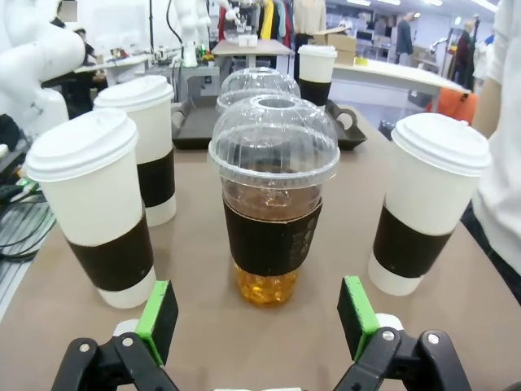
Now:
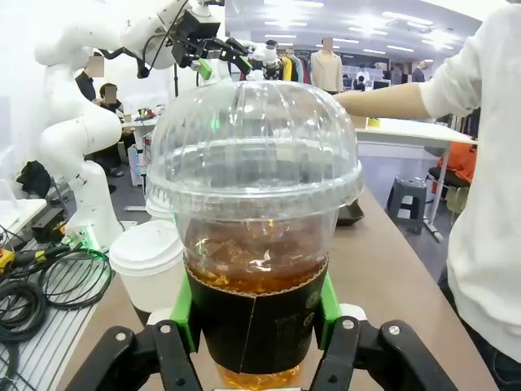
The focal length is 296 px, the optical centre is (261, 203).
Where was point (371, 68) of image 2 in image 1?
[354, 18]
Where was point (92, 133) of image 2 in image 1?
[50, 56]
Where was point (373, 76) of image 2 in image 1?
[356, 26]
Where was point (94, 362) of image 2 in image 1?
on the gripper
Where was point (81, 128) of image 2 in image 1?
[38, 50]
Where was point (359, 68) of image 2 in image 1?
[342, 17]
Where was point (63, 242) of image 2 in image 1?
[18, 184]
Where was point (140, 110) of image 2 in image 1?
[112, 50]
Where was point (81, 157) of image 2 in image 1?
[38, 83]
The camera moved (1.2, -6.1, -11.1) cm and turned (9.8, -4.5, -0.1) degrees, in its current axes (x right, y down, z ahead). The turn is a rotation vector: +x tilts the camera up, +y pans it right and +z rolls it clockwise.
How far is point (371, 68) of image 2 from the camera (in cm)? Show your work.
Match in image 1: (354, 18)
Lens distortion: too large to triangulate
Depth ≈ 546.0 cm
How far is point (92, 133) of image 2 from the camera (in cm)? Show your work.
Match in image 1: (50, 56)
Lens distortion: too large to triangulate
Depth ≈ 68.1 cm
